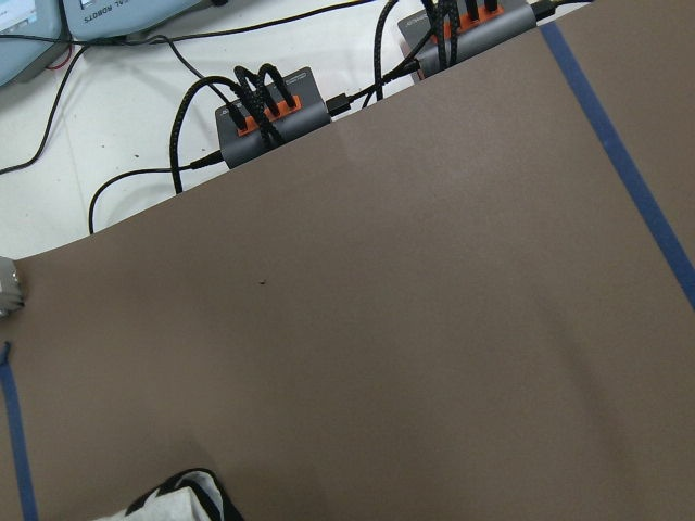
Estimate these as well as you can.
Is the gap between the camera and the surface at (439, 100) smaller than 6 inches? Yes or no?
No.
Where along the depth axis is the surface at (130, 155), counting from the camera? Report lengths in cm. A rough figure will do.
About 48 centimeters.
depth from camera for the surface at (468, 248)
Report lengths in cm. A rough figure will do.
About 29 centimeters.
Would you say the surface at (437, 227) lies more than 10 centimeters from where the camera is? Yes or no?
Yes.
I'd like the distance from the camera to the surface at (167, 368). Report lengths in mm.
About 308 millimeters.
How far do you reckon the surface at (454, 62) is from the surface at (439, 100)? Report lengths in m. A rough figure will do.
About 0.06 meters.
